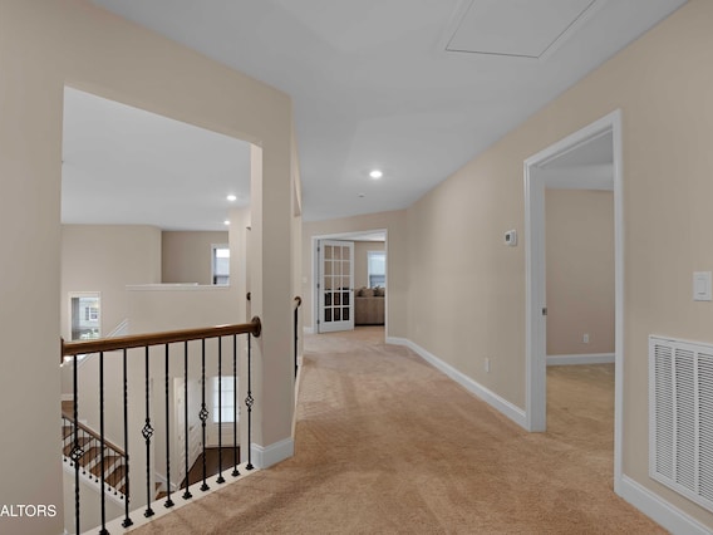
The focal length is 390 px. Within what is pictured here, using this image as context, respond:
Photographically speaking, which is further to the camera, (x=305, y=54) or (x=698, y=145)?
(x=305, y=54)

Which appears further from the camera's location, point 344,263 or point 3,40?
point 344,263

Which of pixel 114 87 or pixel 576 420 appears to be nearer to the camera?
pixel 114 87

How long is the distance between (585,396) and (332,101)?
362 centimetres

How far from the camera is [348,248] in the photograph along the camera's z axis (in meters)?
9.09

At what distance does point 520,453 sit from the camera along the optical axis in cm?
262

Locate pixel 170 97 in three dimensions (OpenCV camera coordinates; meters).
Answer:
(-0.95, -0.87, 1.96)

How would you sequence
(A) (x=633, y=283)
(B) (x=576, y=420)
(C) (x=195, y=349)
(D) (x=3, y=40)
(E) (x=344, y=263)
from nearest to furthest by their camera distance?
(D) (x=3, y=40), (A) (x=633, y=283), (B) (x=576, y=420), (C) (x=195, y=349), (E) (x=344, y=263)

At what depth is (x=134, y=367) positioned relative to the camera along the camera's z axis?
589 cm

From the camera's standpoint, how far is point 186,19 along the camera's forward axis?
1.79m

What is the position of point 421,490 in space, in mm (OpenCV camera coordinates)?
(356, 1234, 2161)

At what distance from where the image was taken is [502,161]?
3448mm

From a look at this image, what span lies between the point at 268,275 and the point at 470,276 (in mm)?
2431

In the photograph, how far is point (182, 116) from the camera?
2.03m

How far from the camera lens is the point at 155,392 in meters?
6.44

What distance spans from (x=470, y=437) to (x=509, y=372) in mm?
718

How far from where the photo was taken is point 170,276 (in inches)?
367

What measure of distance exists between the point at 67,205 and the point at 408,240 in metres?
5.59

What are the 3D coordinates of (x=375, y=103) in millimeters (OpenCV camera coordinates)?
(133, -1140, 2706)

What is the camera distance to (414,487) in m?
2.19

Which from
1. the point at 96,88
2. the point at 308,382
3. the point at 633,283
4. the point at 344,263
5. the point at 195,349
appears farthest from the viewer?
the point at 344,263

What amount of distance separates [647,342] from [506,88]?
1.69 metres

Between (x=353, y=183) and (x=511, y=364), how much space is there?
291 centimetres
